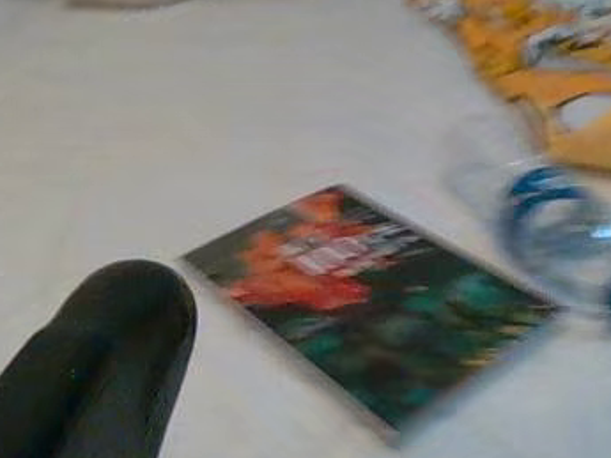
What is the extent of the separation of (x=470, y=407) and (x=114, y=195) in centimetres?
35.0

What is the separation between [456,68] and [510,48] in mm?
74

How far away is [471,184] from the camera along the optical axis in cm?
57.9

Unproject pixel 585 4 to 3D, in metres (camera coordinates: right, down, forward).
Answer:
(0.415, -0.332, 1.056)

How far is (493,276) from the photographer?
44.8cm

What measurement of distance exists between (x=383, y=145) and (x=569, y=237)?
25.5cm

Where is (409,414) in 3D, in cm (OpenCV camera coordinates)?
(5.3, 9.4, 36.0)

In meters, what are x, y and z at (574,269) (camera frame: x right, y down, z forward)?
(0.162, 0.025, 0.427)

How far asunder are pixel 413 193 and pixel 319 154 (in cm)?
11.2

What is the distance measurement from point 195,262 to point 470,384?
19.8 centimetres

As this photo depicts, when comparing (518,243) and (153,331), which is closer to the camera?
(153,331)

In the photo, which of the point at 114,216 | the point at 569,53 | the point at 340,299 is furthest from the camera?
the point at 569,53

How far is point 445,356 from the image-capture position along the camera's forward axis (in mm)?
391

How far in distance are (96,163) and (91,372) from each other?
0.610 metres

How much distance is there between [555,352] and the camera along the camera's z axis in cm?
40.0

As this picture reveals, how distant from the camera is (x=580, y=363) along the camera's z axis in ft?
1.291

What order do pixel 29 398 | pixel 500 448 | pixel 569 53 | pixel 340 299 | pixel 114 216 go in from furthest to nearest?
pixel 569 53
pixel 114 216
pixel 340 299
pixel 500 448
pixel 29 398

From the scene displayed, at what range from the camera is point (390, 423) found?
0.356 metres

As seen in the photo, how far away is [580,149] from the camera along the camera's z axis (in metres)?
0.597

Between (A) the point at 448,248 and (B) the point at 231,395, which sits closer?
(B) the point at 231,395

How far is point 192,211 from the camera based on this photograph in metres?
0.564

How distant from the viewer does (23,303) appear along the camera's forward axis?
472 mm

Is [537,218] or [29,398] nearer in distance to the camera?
[29,398]
